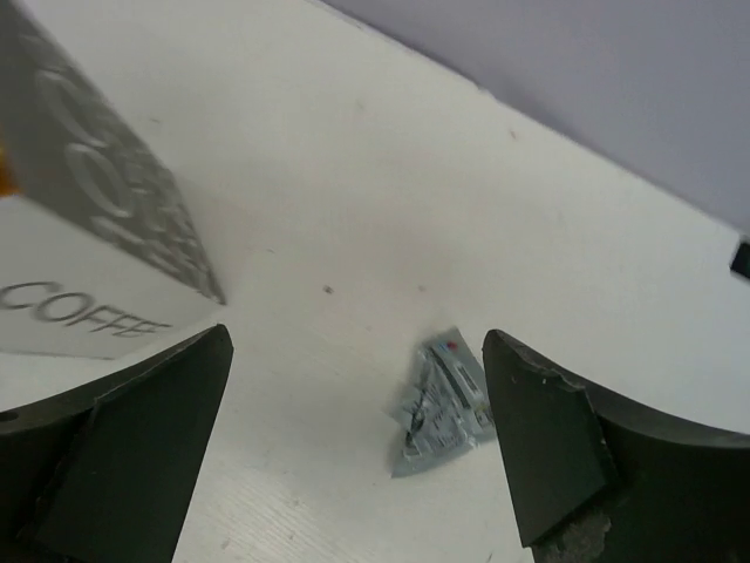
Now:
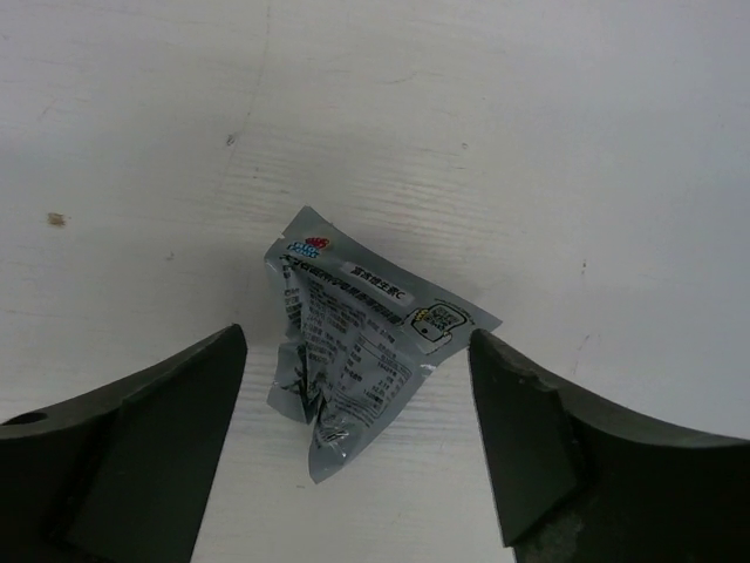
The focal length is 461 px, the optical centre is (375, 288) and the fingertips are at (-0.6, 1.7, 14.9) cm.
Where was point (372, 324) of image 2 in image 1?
[452, 403]
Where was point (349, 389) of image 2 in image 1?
[431, 431]
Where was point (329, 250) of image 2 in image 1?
[454, 352]
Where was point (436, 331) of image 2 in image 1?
[486, 420]
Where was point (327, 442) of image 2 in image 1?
[408, 457]
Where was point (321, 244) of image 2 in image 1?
[453, 347]
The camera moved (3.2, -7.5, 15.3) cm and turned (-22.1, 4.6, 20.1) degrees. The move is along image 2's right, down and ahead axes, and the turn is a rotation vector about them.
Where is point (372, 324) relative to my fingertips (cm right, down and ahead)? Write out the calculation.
Match in image 1: (452, 403)
Lens distortion: small
With the camera's turn undone = (452, 403) rotated by (22.1, -4.6, -20.1) degrees = (417, 199)
Shift in y = 199 − 324 = -125 px
Pixels from centre = 199 − 288 = -89 px
Depth = (focal length × move down − pixels from centre × move ahead) ÷ shift = (461 × (-7.5) − (-89) × 15.3) ÷ (-125) = (-3457.5 − (-1361.7)) ÷ (-125) = -2095.8 ÷ (-125) = 16.8 cm
Right of the camera = (x − centre x) × depth ÷ focal length = (372 − 375) × 16.8 ÷ 461 = -0.1 cm
Down from the camera = (y − centre y) × depth ÷ focal length = (324 − 288) × 16.8 ÷ 461 = 1.3 cm
Offset = (right, down, depth) − fingertips = (-0.1, 1.3, 16.8) − (-0.6, 1.7, 14.9) = (0.5, -0.4, 1.9) cm
Would the fingertips close on that exact spot? maybe
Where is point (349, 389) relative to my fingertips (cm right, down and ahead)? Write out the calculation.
Match in image 1: (431, 431)
Lens distortion: small
With the camera's turn undone = (431, 431) rotated by (22.1, -4.6, -20.1) degrees = (406, 232)
Shift in y = 232 − 389 = -157 px
Pixels from centre = 232 − 288 = -56 px
Depth = (focal length × move down − pixels from centre × move ahead) ÷ shift = (461 × (-7.5) − (-56) × 15.3) ÷ (-157) = (-3457.5 − (-856.8)) ÷ (-157) = -2600.7 ÷ (-157) = 16.6 cm
Right of the camera = (x − centre x) × depth ÷ focal length = (349 − 375) × 16.6 ÷ 461 = -0.9 cm
Down from the camera = (y − centre y) × depth ÷ focal length = (389 − 288) × 16.6 ÷ 461 = 3.6 cm
Offset = (right, down, depth) − fingertips = (-0.9, 3.6, 16.6) − (-0.6, 1.7, 14.9) = (-0.3, 1.9, 1.7) cm
Would the fingertips close on that exact spot? no
